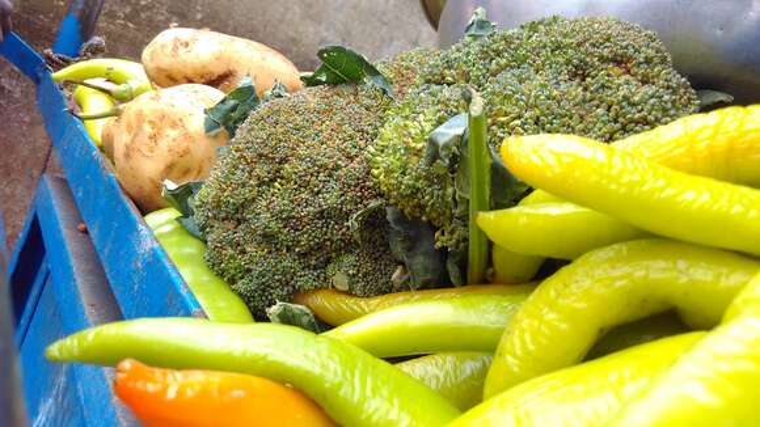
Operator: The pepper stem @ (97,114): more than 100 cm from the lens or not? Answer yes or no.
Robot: no
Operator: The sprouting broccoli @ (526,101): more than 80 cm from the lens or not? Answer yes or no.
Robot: no
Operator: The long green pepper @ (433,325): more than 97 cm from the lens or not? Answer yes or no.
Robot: no
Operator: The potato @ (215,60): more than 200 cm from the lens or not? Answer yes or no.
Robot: no
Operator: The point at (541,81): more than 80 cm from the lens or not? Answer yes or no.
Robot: no
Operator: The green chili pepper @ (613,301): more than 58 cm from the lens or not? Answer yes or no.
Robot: no
